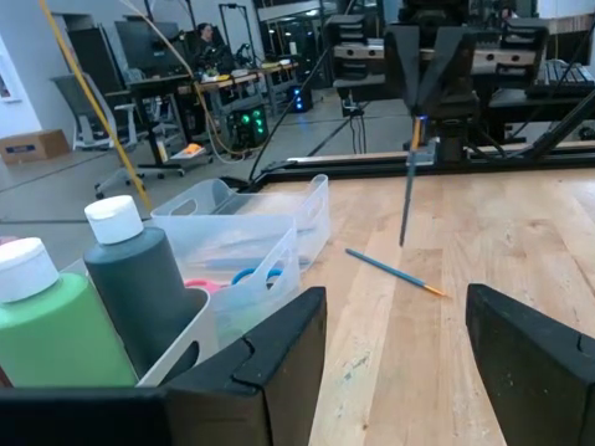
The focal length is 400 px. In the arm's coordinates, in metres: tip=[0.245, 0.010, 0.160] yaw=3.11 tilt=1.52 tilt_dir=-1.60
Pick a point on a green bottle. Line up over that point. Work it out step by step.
Green bottle: at (45, 327)
Going straight down, the gripper lands: below the picture
Offset right in the picture ≈ -0.166 m
Offset up in the picture ≈ 0.065 m
Picture right, in the arm's axes = (cos(yaw), sin(yaw)) = (cos(3.11), sin(3.11)) = (-1.000, 0.032)
Picture up, in the arm's axes = (-sin(yaw), cos(yaw)) = (-0.032, -1.000)
Move = offset right × picture right + offset up × picture up = -0.166 × (-1.000, 0.032) + 0.065 × (-0.032, -1.000) = (0.164, -0.070) m
Target = tip + move = (0.245, 0.010) + (0.164, -0.070) = (0.409, -0.060) m
Length of the move = √(0.164² + (-0.070)²) = 0.178 m
Lined up before the move (within 0.02 m)? 0.178 ≥ 0.02, so no
